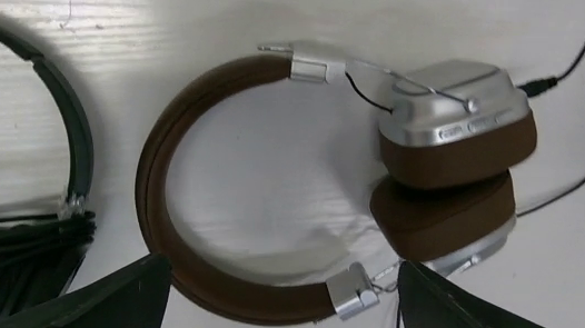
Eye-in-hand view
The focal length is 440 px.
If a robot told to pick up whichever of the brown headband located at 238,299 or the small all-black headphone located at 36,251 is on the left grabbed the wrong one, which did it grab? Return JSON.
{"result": "the brown headband"}
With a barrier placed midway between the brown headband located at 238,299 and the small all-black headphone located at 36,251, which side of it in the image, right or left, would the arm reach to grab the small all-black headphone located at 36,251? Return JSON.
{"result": "left"}
